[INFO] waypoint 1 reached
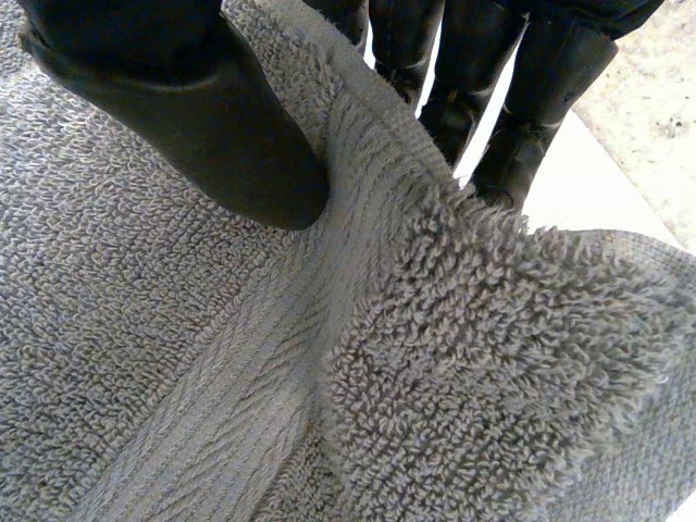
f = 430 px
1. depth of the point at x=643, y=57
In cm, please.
In this image, the depth of the point at x=643, y=57 is roughly 51.6 cm.
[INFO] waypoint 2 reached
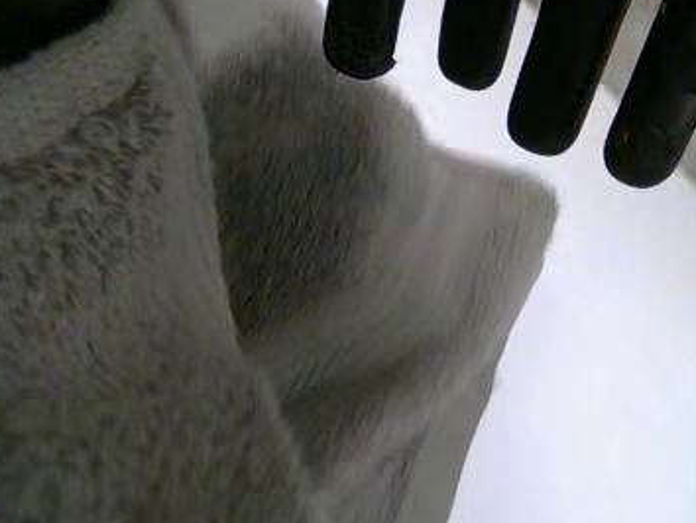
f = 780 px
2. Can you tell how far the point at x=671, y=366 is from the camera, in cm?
The camera sees the point at x=671, y=366 at a depth of 38.1 cm.
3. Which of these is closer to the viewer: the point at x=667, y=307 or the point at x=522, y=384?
Between the point at x=667, y=307 and the point at x=522, y=384, the one more in the foreground is the point at x=522, y=384.
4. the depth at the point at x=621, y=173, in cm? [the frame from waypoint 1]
The scene depth at the point at x=621, y=173 is 55.4 cm.
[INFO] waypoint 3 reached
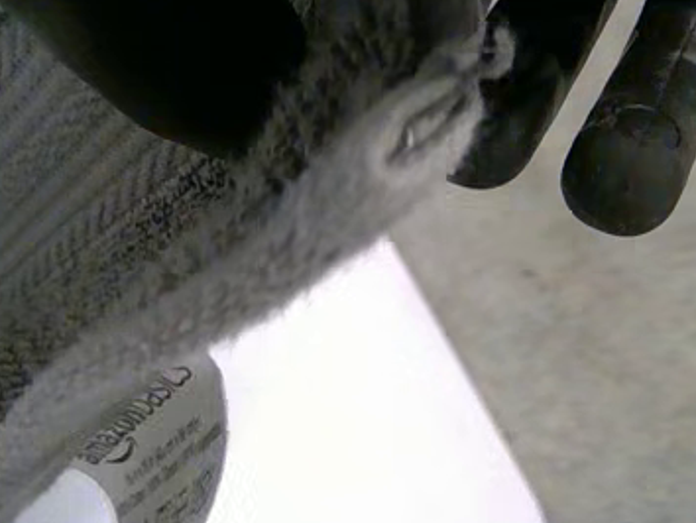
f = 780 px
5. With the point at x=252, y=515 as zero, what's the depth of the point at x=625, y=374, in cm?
The distance from the camera to the point at x=625, y=374 exceeds that to the point at x=252, y=515 by 22.7 cm.
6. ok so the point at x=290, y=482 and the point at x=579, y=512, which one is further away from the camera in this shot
Comparing the point at x=579, y=512 and the point at x=290, y=482, the more distant object is the point at x=579, y=512.
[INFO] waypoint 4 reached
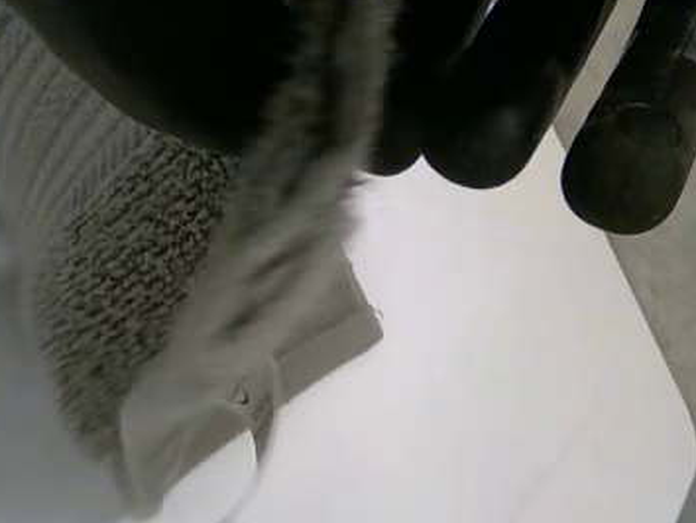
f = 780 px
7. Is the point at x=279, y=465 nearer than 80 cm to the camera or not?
Yep.
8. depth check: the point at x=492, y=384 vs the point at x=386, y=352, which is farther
Checking the point at x=492, y=384 against the point at x=386, y=352, the farther from the camera turns out to be the point at x=492, y=384.
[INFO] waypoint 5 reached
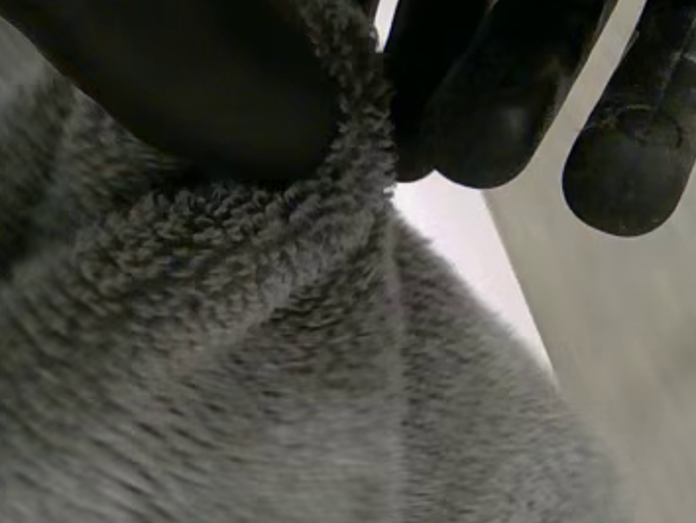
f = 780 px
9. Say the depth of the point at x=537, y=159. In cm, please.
Along the camera's viewing axis, the point at x=537, y=159 is 67.0 cm out.
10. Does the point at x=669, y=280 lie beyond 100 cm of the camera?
Nope.
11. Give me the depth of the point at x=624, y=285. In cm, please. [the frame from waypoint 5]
Relative to the camera, the point at x=624, y=285 sits at a depth of 61.7 cm.
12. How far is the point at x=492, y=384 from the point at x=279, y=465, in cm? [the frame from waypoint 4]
The point at x=492, y=384 and the point at x=279, y=465 are 19.0 cm apart.
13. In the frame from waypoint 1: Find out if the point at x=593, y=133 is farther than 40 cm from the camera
Yep.
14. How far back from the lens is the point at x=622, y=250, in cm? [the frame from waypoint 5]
The image puts the point at x=622, y=250 at a depth of 62.1 cm.
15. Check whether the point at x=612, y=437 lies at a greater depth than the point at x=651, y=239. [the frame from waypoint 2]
Nope.
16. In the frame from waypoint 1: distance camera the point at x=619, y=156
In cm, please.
Relative to the camera, the point at x=619, y=156 sits at a depth of 55.8 cm.
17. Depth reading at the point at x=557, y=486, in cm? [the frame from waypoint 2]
From the lens, the point at x=557, y=486 is about 27.6 cm away.
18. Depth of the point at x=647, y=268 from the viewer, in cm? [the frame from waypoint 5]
In camera coordinates, the point at x=647, y=268 has a depth of 60.9 cm.
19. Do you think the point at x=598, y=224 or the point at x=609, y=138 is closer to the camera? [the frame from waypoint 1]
Between the point at x=598, y=224 and the point at x=609, y=138, the lens is nearest to the point at x=598, y=224.
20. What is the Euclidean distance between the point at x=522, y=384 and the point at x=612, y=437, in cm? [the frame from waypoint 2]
Straight-line distance, the point at x=522, y=384 to the point at x=612, y=437: 4.7 cm.
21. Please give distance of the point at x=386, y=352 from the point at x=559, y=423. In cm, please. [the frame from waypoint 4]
The segment joining the point at x=386, y=352 and the point at x=559, y=423 has a length of 17.8 cm.
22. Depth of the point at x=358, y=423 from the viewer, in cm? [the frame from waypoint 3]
The point at x=358, y=423 has a depth from the camera of 58.3 cm.
